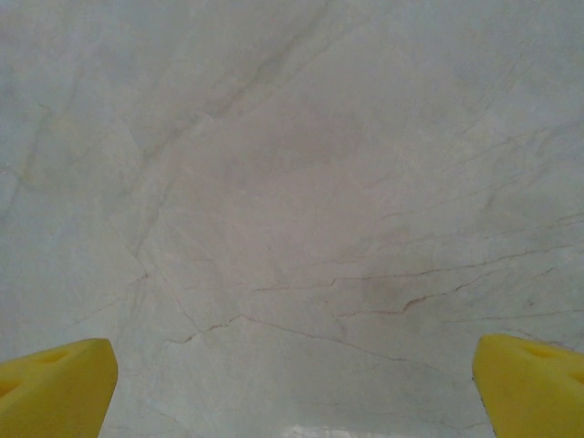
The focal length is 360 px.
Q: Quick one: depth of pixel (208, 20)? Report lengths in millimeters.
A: The camera is 214 mm from pixel (208, 20).
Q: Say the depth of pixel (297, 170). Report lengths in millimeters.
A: I'd say 184 mm.
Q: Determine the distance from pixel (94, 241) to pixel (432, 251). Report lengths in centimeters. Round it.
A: About 24 cm.
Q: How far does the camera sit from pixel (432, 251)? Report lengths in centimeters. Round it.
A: Pixel (432, 251) sits about 15 cm away.
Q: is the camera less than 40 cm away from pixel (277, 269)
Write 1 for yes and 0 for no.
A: 1
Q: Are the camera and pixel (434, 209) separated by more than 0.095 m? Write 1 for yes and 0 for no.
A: 1
